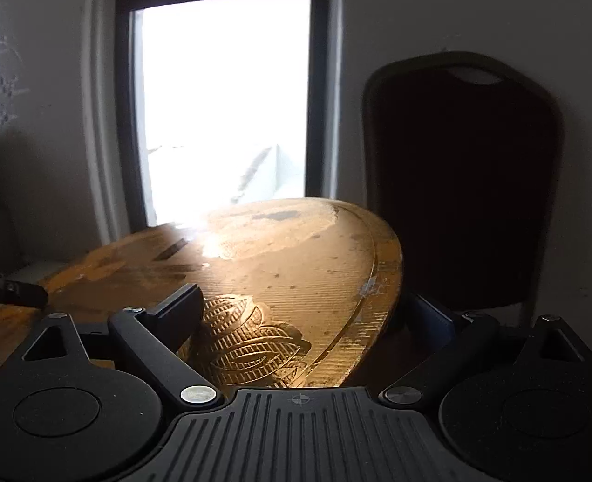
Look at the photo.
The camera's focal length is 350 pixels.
Quick one: the surface at column 245, row 72 or the surface at column 567, row 88, which is farther out from the camera?
Answer:
surface at column 245, row 72
What's the z-distance of the surface at column 401, row 230 from the camera? Report lengths in m.
Answer:
0.529
Estimate the distance from the camera to the surface at column 314, row 96. Report lengths in m.
Answer:
0.629
Where along the depth axis is the surface at column 64, row 170, counting from the camera? Report lengths in m.
Answer:
0.641
Could you estimate how far the surface at column 96, row 83 is from the camera? Report lengths in m.
Answer:
0.602
depth of the surface at column 543, row 167
Report lengths in m.
Answer:
0.472
What distance separates the surface at column 96, row 83 from the surface at column 401, row 230? Report lengths in m.
Answer:
0.676
